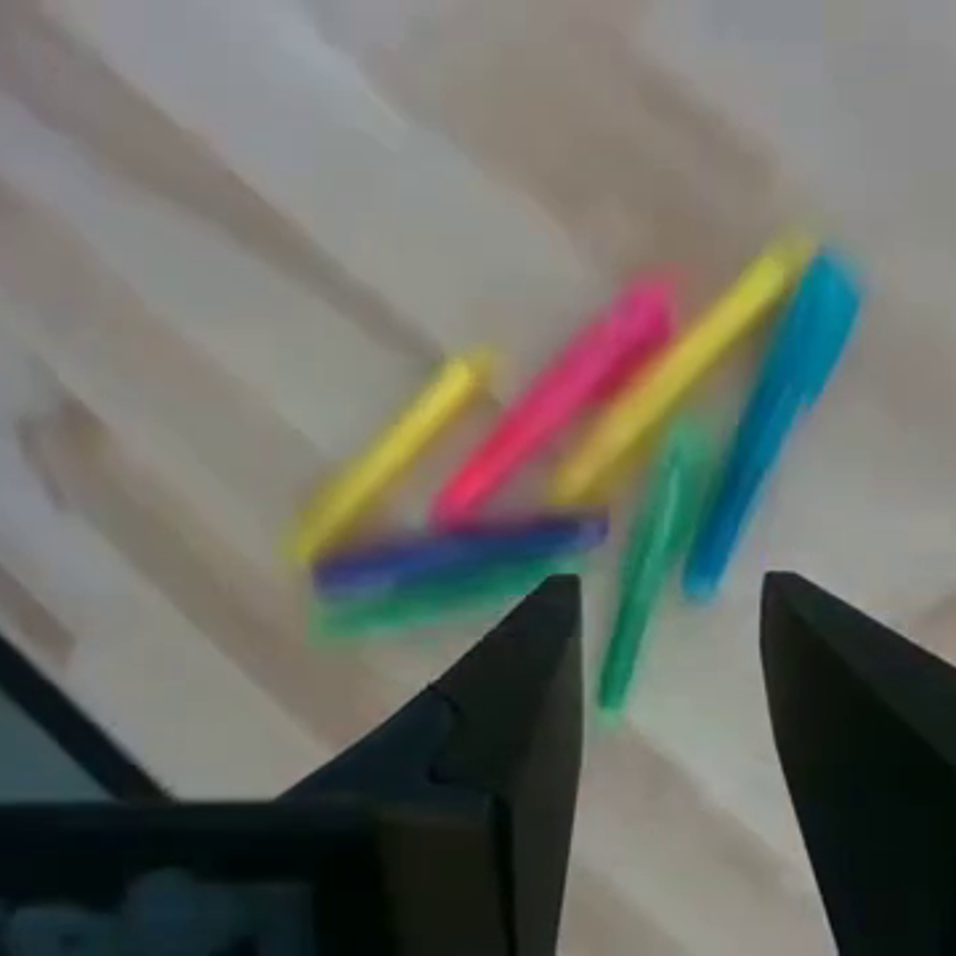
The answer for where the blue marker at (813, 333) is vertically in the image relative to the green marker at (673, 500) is up.
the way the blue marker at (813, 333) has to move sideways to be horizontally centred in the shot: left.
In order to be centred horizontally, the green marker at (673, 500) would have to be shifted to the left.
